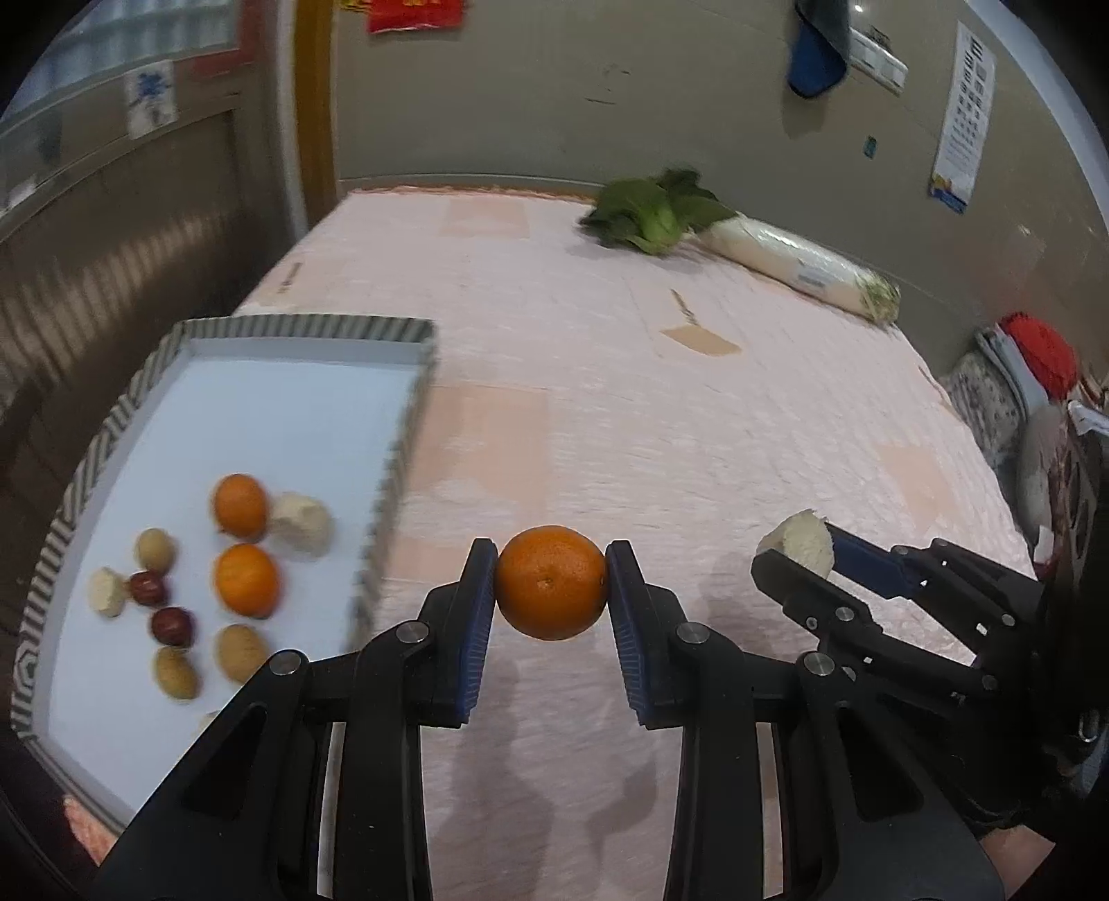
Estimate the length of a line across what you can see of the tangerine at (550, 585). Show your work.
Physical span ≈ 3.2 cm
Opposite edges: (550, 525), (550, 640)
Span in the image = 640 − 525 = 115 px
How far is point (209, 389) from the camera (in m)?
0.24
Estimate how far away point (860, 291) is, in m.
0.42
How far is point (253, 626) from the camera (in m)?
0.15
